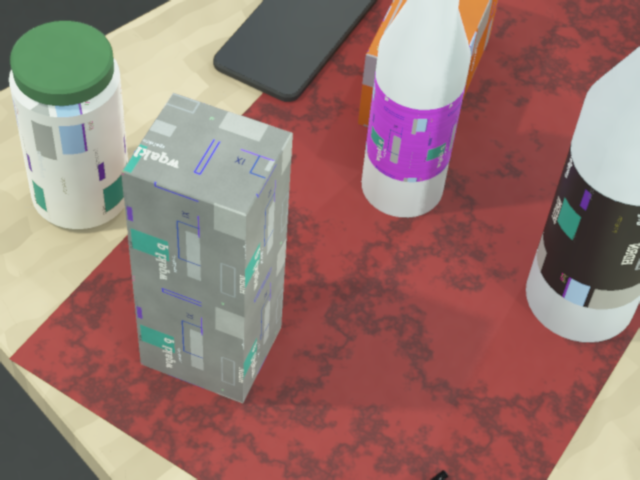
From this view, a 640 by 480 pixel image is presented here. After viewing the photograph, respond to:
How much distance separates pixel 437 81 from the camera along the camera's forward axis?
0.84 metres

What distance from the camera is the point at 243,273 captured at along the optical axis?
0.73m

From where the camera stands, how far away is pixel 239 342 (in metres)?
0.79

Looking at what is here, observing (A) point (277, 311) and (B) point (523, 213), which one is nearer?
(A) point (277, 311)

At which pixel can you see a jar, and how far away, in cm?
(70, 122), 83.0 cm

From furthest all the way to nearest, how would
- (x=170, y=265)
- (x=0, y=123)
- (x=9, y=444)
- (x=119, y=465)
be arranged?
(x=9, y=444), (x=0, y=123), (x=119, y=465), (x=170, y=265)

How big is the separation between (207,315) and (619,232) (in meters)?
0.25

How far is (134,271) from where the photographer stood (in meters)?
0.78

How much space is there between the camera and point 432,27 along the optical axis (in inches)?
32.10

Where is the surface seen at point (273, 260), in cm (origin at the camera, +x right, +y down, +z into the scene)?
(-2.8, 1.2, 79.1)

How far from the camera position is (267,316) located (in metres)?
0.83

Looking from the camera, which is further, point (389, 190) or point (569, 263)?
point (389, 190)

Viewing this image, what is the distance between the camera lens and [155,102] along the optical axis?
1.00 meters

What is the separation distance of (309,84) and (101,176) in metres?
0.21

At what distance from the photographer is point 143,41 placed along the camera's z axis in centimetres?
103.9

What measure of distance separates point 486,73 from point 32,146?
0.37m

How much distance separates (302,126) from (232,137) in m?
0.28

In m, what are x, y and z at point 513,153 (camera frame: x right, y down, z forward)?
(0.146, -0.065, 0.990)
